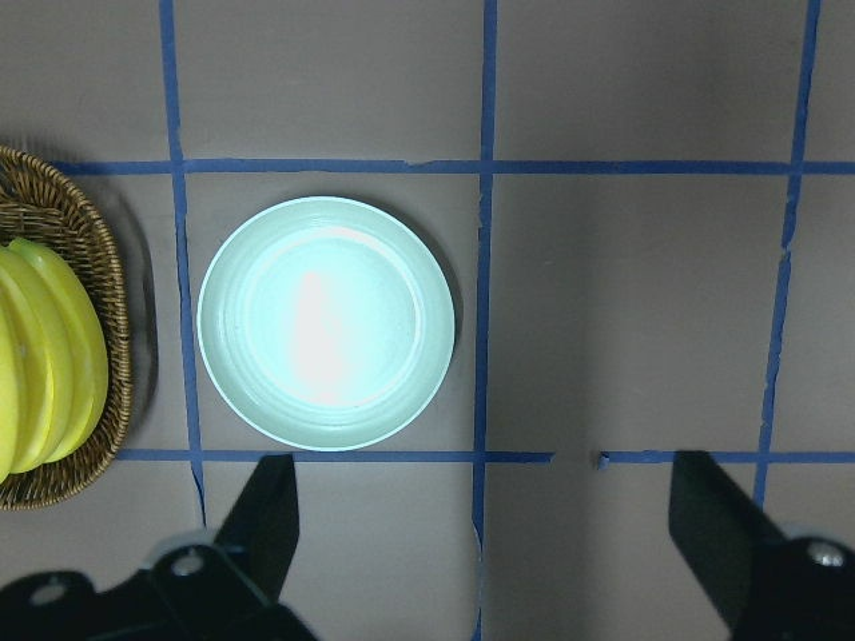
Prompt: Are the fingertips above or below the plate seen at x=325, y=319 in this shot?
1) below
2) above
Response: 1)

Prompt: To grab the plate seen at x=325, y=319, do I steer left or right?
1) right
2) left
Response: 2)

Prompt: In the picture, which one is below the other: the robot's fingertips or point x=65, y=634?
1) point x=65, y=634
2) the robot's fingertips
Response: 1)

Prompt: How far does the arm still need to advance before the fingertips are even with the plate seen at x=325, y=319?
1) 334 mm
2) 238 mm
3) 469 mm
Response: 1)

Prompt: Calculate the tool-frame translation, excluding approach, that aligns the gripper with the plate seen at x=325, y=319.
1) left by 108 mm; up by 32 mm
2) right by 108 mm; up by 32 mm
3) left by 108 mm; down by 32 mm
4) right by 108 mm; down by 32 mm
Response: 3)

